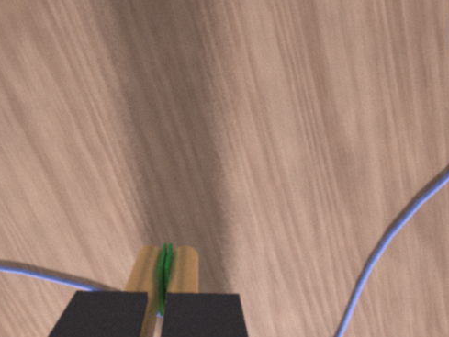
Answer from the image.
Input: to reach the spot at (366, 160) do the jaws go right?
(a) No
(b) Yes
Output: b
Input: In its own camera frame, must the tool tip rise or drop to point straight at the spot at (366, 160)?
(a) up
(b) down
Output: a
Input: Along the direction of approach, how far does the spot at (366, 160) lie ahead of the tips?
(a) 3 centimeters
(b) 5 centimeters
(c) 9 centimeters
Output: c
